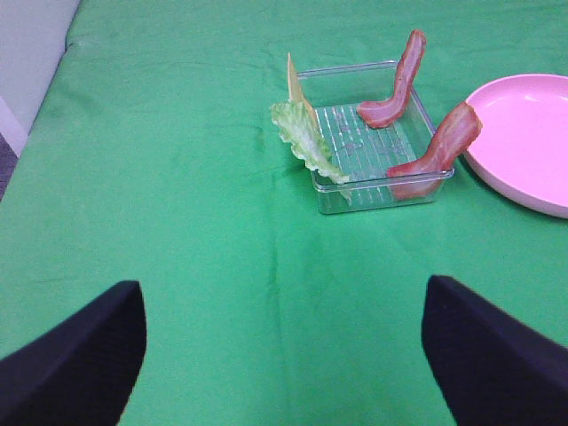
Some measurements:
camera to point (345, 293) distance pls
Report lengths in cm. 39.0 cm from the camera.
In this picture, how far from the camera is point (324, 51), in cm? About 64.6 cm.
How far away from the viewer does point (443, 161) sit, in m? It's 0.421 m away.
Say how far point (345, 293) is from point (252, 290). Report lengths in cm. 8.3 cm
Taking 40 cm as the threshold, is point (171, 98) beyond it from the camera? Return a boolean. true
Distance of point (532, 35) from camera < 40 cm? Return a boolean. false
